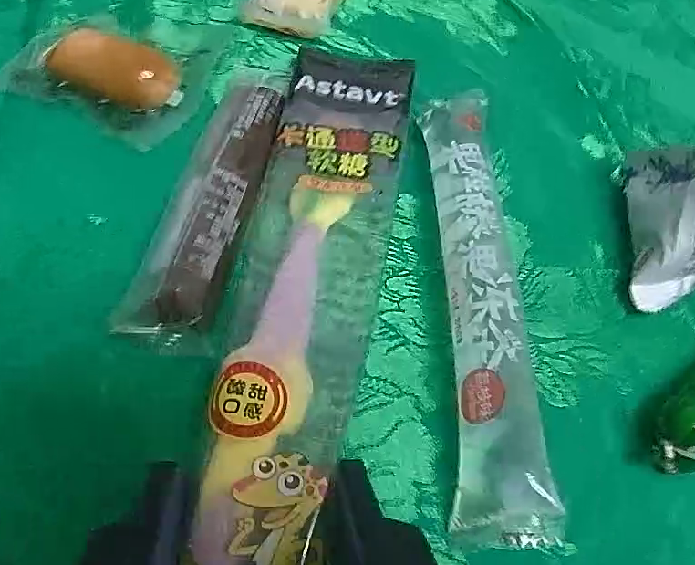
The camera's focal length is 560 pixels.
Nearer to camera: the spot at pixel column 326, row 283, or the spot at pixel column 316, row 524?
the spot at pixel column 316, row 524
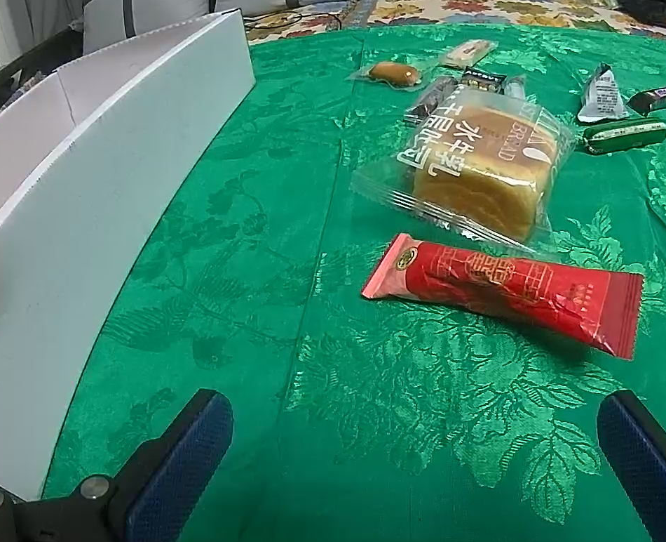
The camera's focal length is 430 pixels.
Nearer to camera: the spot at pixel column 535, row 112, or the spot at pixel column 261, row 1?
the spot at pixel column 535, row 112
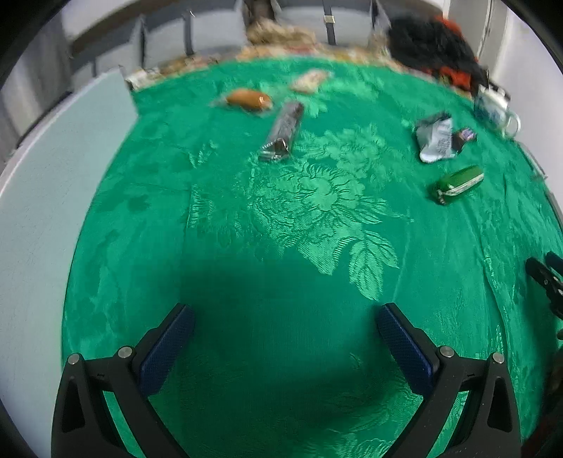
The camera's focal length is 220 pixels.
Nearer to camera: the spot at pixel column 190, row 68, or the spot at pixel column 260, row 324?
the spot at pixel column 260, row 324
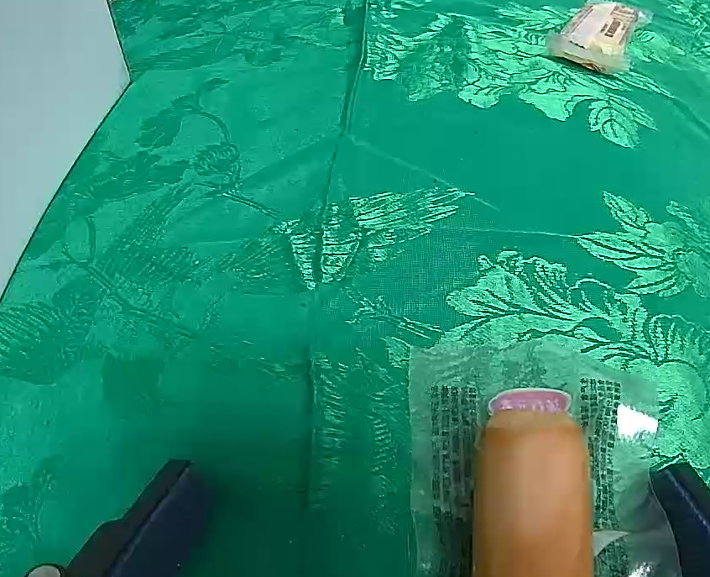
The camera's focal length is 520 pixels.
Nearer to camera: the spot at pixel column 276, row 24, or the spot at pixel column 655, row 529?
the spot at pixel column 655, row 529
